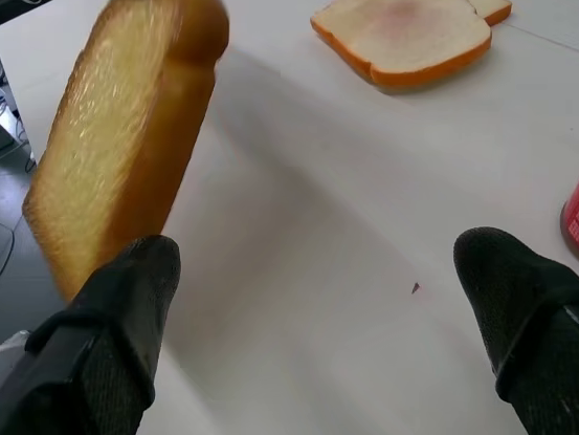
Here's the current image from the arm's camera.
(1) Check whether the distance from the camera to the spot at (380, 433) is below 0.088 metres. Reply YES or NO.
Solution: NO
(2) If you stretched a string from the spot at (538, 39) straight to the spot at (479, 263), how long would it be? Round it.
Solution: I get 0.32 metres.
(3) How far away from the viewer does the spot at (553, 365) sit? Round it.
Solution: Depth: 0.07 metres.
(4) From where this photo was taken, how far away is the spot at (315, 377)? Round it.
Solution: 0.20 metres.
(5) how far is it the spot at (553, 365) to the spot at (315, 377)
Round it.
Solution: ~0.15 metres
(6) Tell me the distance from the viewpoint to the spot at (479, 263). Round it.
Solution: Depth: 0.09 metres.
